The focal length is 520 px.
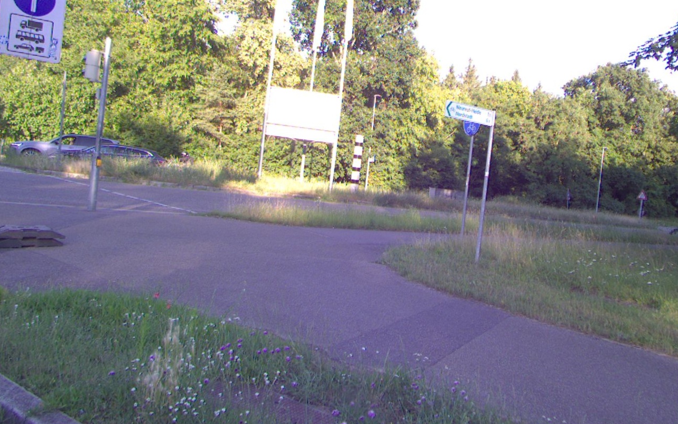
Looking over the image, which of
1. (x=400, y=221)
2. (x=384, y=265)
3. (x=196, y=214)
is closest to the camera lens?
(x=384, y=265)

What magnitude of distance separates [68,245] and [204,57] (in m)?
46.3

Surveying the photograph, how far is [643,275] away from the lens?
8.63m

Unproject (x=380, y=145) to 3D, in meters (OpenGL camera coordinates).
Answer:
(4.08, 6.21, -50.04)

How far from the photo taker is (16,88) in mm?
40799

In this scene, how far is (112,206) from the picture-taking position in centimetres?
1313

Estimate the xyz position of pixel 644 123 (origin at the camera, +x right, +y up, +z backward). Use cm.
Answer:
(4185, 1157, -6675)

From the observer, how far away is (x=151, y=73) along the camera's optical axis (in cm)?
4872

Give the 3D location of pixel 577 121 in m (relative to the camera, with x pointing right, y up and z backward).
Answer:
(29.62, 10.78, -61.50)

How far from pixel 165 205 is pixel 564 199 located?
55816 mm

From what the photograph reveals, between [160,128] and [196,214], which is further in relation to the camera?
[160,128]

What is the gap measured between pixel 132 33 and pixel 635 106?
61765 mm

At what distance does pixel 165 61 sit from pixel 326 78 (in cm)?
1525

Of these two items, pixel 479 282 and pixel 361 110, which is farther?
pixel 361 110

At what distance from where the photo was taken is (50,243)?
737cm

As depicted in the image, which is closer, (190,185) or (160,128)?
(190,185)

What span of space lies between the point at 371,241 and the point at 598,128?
67.7 metres

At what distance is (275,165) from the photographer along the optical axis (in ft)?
151

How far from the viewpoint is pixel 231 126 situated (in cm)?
4546

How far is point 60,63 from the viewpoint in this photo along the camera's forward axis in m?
6.47

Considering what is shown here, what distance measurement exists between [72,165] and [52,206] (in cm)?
844

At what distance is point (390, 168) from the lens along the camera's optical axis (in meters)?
48.7

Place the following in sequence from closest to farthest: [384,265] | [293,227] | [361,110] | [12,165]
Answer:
[384,265], [293,227], [12,165], [361,110]
